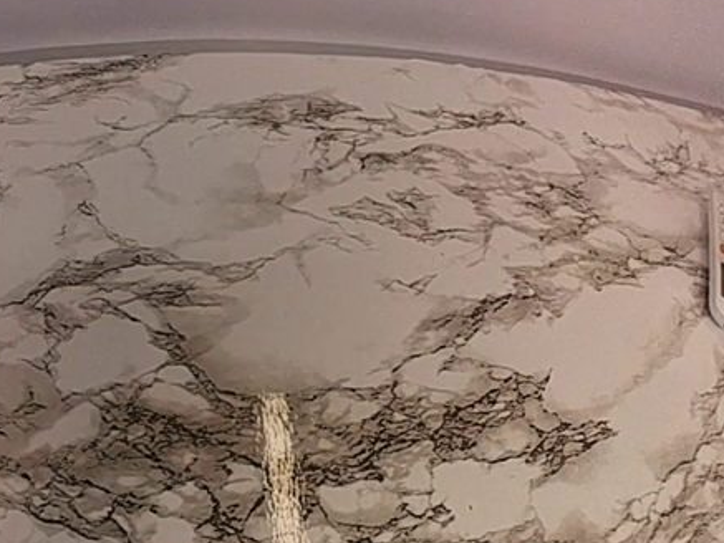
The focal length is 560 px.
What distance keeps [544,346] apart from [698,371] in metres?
0.136

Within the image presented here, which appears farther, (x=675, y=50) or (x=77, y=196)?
(x=675, y=50)

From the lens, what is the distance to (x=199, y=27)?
16.41 inches

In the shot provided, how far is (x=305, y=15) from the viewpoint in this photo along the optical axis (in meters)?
0.432

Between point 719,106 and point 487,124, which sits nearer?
point 487,124

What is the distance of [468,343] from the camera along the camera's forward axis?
12.34 inches

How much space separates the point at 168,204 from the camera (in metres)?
0.314

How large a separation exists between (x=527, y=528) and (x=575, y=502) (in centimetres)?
3.5

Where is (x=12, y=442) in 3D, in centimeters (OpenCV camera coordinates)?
(-16.6, 8.1, 22.2)

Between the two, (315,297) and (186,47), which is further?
(186,47)

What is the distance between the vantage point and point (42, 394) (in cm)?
23.8

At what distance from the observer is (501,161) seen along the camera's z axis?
404 mm

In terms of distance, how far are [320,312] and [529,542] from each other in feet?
0.548

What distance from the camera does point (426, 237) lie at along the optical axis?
0.346m

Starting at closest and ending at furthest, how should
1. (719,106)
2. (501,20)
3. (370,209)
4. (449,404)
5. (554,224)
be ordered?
1. (449,404)
2. (370,209)
3. (554,224)
4. (501,20)
5. (719,106)

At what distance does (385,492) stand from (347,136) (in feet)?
0.767

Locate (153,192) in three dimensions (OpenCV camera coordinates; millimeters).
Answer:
(-124, -48, 316)

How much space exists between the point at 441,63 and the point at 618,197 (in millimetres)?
184

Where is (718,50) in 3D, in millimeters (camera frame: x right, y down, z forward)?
(415, -258, 528)

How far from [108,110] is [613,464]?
1.293ft

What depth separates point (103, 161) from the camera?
320 mm

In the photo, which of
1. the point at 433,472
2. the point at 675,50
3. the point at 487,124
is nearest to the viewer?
the point at 433,472

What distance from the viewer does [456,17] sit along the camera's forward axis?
0.460 metres
